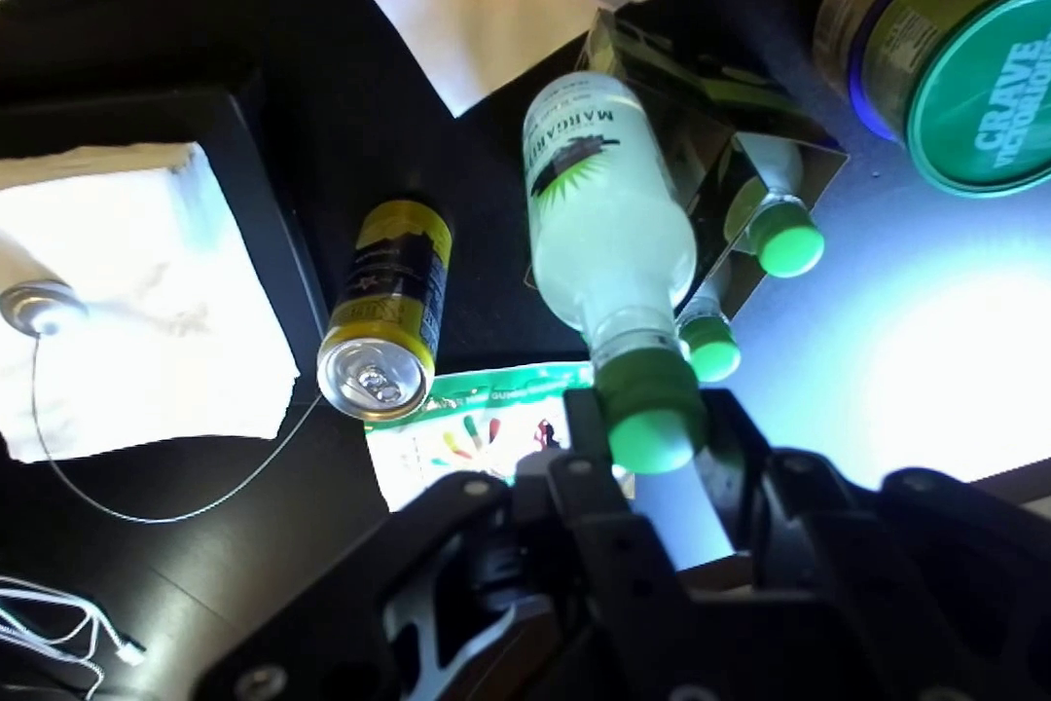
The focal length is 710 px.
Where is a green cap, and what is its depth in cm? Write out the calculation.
Pixel: (655, 412)
Edge pixels: (638, 350), (668, 470)
Size in pixels = √((668 - 638)² + (470 - 350)²) = 124 px
Real size ≈ 2.8 cm
Distance = focal length · real size / size in pixels = 710 · 2.8 / 124 = 16.0 cm
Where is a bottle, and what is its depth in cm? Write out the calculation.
Pixel: (611, 227)
Edge pixels: (535, 279), (694, 266)
Size in pixels = √((694 - 535)² + (279 - 266)²) = 160 px
Real size ≈ 4.6 cm
Distance = focal length · real size / size in pixels = 710 · 4.6 / 160 = 20.4 cm
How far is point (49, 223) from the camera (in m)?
0.353
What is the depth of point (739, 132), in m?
0.308
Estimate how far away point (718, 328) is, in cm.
31.7
